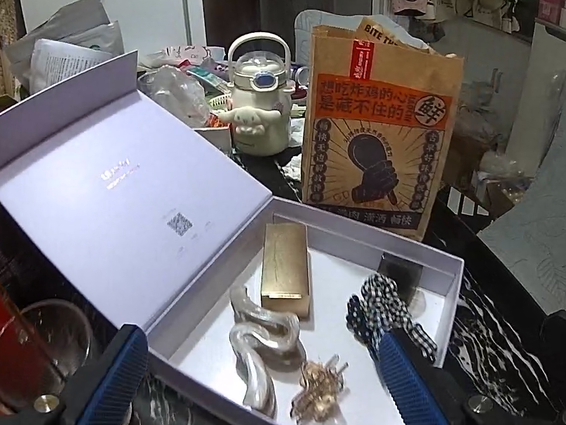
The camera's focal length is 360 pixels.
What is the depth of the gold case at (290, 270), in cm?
34.5
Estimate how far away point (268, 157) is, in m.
0.57
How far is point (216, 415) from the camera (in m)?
0.27
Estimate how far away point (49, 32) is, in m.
0.43
